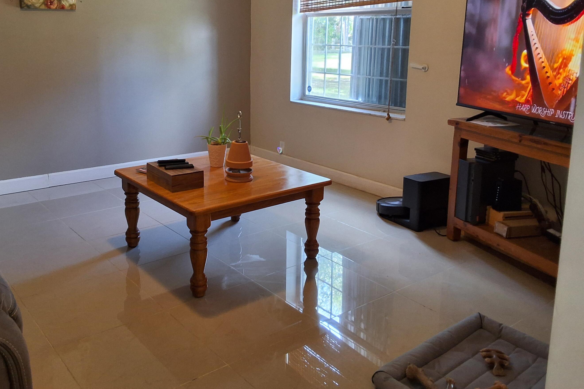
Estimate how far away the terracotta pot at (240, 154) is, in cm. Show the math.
Edge pixels: (241, 140), (241, 168)
True size ≈ 15.6 cm
Size in pixels = 168 - 140 = 28 px
Focal length ≈ 540 px
Depth = focal length · true size / size in pixels = 540 · 15.6 / 28 = 300.9 cm
